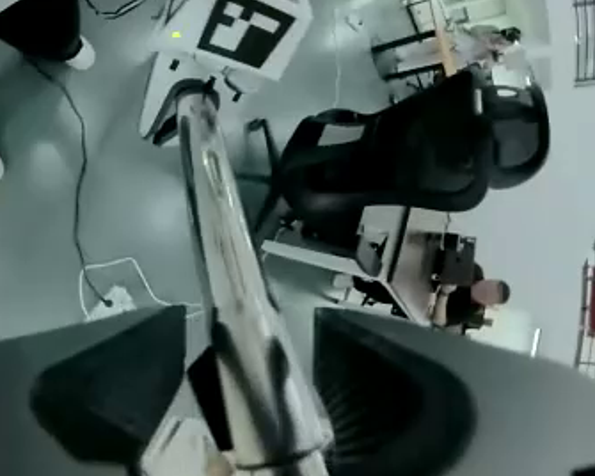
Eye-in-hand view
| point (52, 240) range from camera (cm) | 72.4 |
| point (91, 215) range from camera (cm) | 82.1 |
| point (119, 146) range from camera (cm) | 85.1 |
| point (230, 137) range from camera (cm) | 125.7 |
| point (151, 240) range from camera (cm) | 103.4 |
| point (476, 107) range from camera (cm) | 58.7 |
